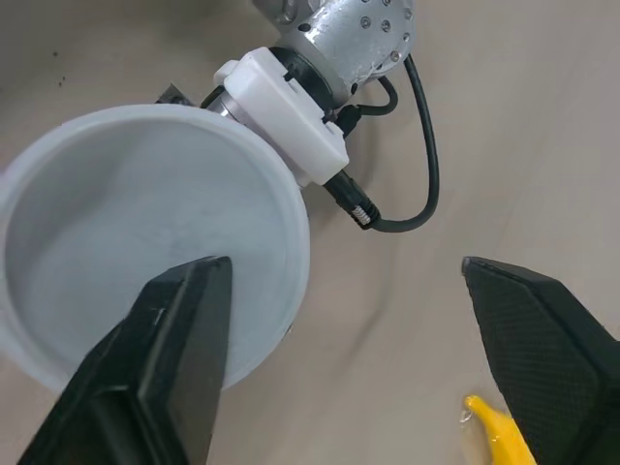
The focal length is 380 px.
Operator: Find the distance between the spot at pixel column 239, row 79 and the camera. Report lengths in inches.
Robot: about 4.6 inches
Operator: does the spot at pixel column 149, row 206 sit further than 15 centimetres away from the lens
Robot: no
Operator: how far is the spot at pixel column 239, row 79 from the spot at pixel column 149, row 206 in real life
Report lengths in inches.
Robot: about 2.0 inches
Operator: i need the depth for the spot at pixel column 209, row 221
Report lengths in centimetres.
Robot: about 9.7 centimetres
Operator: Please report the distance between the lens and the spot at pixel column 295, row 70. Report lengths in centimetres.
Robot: about 16.3 centimetres
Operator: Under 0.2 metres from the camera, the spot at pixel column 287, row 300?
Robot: yes
